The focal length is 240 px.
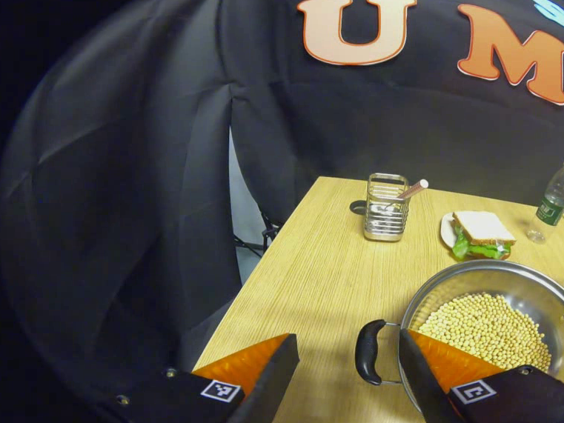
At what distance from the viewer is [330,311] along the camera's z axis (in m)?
0.26

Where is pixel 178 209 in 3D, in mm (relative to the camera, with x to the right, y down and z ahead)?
(-258, -9, 539)

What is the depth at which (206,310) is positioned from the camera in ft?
2.06

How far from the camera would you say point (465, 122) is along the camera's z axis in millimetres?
432

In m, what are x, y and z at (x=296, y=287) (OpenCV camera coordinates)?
(0.016, 0.115, 0.301)

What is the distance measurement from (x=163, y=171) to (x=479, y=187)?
842 millimetres

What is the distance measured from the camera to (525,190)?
403mm

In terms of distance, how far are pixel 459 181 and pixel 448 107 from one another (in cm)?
25.2

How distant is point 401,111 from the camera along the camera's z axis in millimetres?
503

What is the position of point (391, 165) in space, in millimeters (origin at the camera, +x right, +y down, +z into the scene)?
(305, -154, 602)

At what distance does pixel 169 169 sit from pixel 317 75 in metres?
0.45

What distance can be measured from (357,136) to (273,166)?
0.26 meters

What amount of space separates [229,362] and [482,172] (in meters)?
0.73

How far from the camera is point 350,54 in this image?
1.506ft

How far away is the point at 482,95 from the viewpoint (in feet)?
1.21

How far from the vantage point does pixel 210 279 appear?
2.081ft

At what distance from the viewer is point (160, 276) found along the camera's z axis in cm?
51.2

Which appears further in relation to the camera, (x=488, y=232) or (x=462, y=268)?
(x=488, y=232)

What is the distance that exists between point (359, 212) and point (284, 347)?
0.36 m

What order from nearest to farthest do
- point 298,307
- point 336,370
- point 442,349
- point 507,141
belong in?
point 442,349
point 336,370
point 298,307
point 507,141

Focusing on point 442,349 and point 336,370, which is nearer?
point 442,349

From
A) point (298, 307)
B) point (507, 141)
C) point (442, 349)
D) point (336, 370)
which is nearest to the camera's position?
point (442, 349)

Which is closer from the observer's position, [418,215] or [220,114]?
[418,215]
